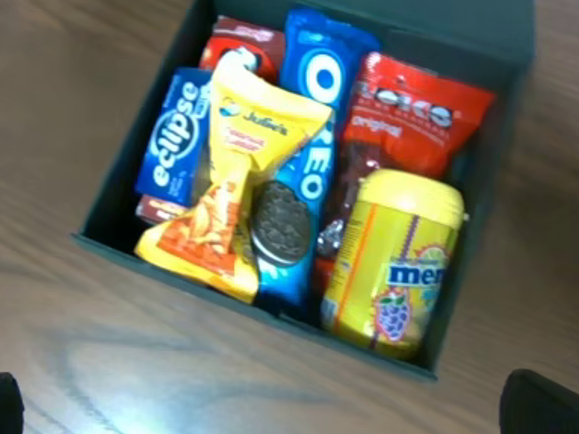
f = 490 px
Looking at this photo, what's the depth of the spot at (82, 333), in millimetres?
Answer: Looks like 315 millimetres.
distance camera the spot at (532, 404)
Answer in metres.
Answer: 0.085 metres, roughly.
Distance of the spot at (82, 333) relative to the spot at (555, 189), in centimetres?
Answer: Straight line: 33.2 centimetres.
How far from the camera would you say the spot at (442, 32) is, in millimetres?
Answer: Its depth is about 284 millimetres.
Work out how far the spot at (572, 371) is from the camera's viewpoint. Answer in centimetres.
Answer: 31.0 centimetres from the camera.
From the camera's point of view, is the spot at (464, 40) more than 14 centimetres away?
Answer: Yes
